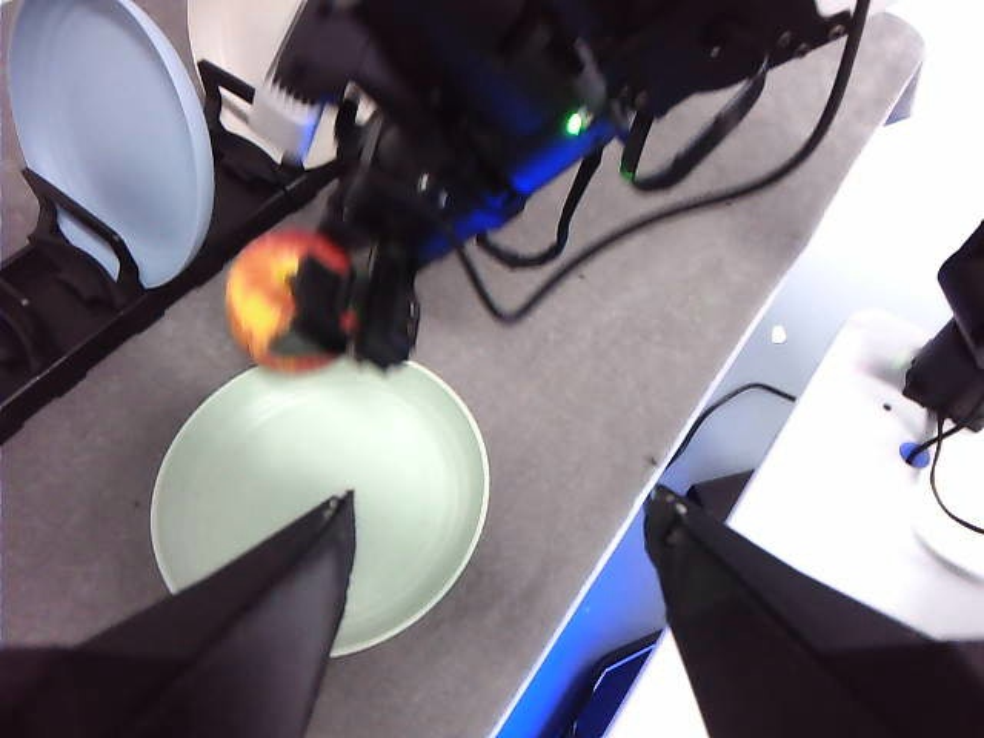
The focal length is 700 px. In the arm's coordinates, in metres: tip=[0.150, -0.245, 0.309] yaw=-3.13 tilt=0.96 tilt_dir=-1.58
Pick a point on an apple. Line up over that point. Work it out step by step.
Apple: at (288, 300)
Going straight down, the gripper lands at: (490, 734)
Gap right in the picture ≈ -0.106 m
Gap up in the picture ≈ 0.181 m
Picture right, in the arm's axes = (cos(yaw), sin(yaw)) = (cos(-3.13), sin(-3.13)) = (-1.000, -0.012)
Picture up, in the arm's axes = (-sin(yaw), cos(yaw)) = (0.012, -1.000)
Move = gap right × picture right + gap up × picture up = -0.106 × (-1.000, -0.012) + 0.181 × (0.012, -1.000) = (0.108, -0.180) m
New position = tip + move = (0.150, -0.245) + (0.108, -0.180) = (0.258, -0.425) m
Length of the move = √(0.108² + (-0.180)²) = 0.210 m
Lined up before the move (within 0.02 m)? 0.210 ≥ 0.02, so no
